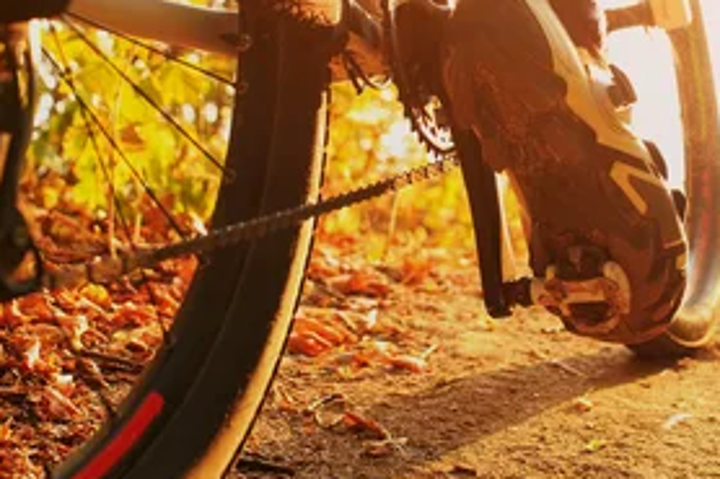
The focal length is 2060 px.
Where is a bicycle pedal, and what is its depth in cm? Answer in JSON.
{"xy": [584, 291], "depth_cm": 113.7}
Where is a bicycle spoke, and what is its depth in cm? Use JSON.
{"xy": [148, 99], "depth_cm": 119.0}
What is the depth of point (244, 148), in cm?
120.6
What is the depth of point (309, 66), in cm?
120.7
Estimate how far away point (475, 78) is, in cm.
110.7
